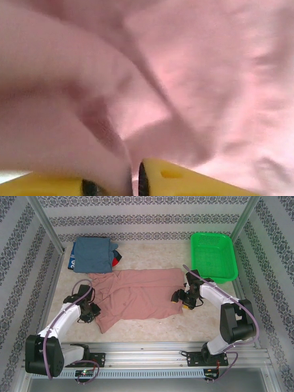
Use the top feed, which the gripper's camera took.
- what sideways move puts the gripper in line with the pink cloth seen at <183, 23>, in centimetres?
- 3 cm right
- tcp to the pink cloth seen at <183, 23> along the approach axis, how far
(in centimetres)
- 6 cm
